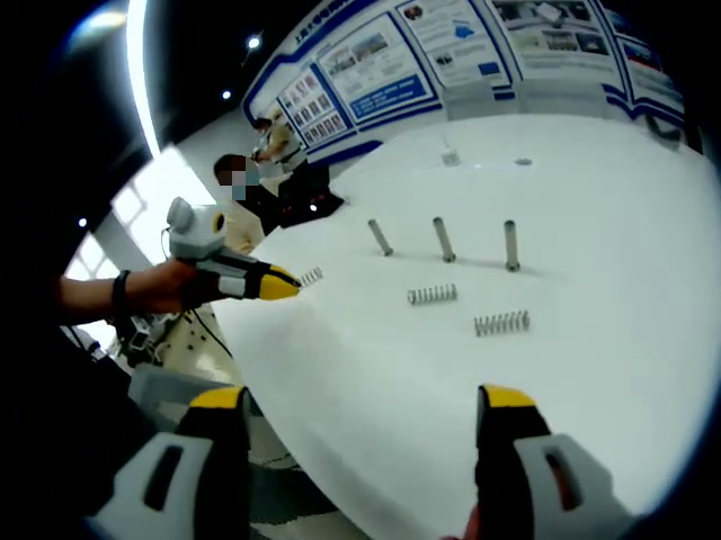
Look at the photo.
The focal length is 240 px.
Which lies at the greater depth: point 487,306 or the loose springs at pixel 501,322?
Point 487,306.
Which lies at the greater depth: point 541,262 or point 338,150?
Point 338,150.
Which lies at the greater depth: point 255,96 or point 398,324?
Point 255,96.
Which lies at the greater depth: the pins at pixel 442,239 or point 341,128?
Point 341,128.
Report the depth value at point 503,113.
1374 mm.
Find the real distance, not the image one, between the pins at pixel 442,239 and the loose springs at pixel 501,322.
117 mm.
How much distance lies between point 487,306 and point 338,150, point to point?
3378 mm.
